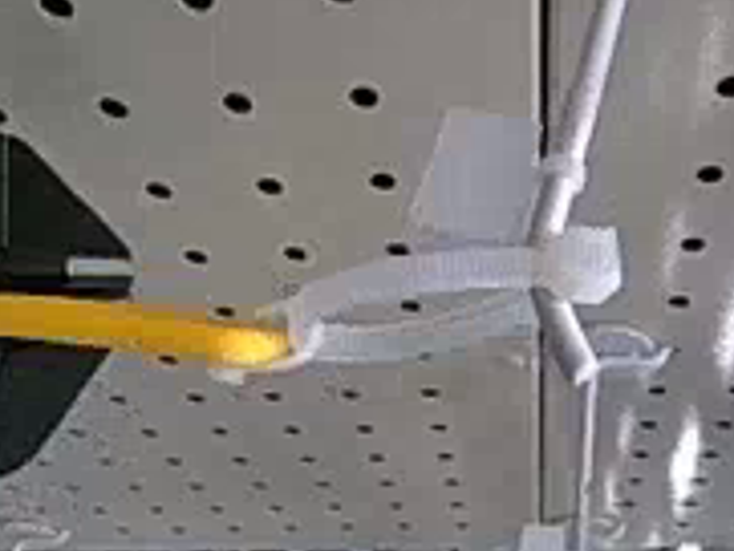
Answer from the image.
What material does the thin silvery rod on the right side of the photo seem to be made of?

Metal

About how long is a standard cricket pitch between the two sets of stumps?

A cricket pitch is about 20 metres, or 22 yards, long.

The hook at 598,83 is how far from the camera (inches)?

4.4 inches

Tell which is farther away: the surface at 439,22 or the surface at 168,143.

the surface at 168,143

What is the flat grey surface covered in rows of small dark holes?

It is a perforated panel, like a pegboard.

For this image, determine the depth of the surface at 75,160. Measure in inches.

9.0 inches

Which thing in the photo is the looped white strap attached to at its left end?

The strap's left end is attached to the end of a yellow bar.

